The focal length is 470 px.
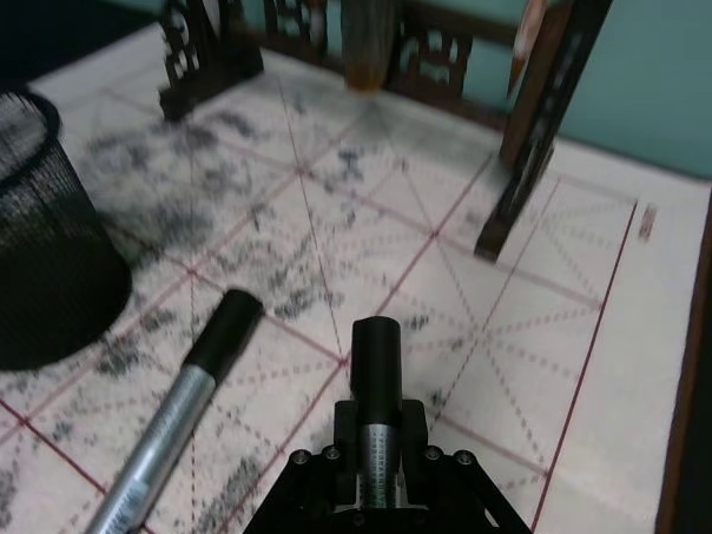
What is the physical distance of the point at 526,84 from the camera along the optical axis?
0.771 feet

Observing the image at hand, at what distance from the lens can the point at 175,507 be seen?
181 mm

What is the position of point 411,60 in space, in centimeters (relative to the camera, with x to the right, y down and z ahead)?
(3.3, -12.0, 26.9)

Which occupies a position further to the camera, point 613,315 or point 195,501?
point 613,315

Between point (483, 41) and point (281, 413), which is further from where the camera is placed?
point (483, 41)

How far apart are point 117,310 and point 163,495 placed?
0.318 ft

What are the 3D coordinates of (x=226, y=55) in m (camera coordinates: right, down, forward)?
(-0.101, -0.165, 0.361)

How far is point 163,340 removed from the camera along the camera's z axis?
229 millimetres

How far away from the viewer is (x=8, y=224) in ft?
0.551

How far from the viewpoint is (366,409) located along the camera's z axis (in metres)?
0.154

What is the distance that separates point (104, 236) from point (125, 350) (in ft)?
0.187

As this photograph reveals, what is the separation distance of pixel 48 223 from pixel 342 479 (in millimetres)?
151

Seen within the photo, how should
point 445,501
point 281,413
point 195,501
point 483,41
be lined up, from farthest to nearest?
1. point 483,41
2. point 281,413
3. point 195,501
4. point 445,501

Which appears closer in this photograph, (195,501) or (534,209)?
(195,501)

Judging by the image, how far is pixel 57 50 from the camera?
0.419 meters

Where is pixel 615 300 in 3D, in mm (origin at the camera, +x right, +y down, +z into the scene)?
(141, 18, 249)

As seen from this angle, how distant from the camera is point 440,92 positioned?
0.270m

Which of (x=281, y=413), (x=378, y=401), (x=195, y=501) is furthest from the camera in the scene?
(x=281, y=413)

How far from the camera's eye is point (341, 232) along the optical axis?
27.8cm

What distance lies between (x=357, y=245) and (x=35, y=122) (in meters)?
0.165

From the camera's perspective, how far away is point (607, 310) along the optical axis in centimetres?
24.5

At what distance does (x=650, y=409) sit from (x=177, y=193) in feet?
0.941

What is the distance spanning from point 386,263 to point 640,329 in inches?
5.39
